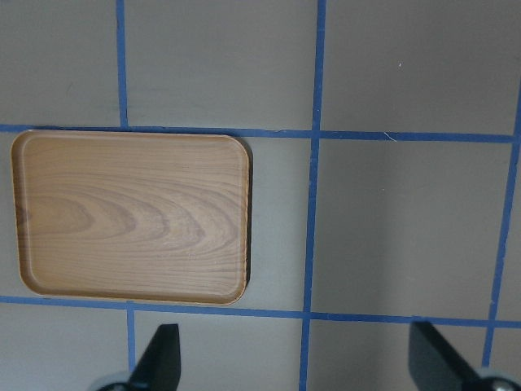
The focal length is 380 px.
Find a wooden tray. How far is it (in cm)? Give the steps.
Pixel: (136, 216)
Edge pixels: (17, 213), (248, 220)
Apparent span = √((248 - 17)² + (220 - 213)²) = 231 px
Real span ≈ 31.0 cm
Depth = focal length × real span / apparent span = 380 × 31.0 / 231 = 51.0 cm
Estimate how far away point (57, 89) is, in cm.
47.4
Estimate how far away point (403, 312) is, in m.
0.496
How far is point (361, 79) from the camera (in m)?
0.451
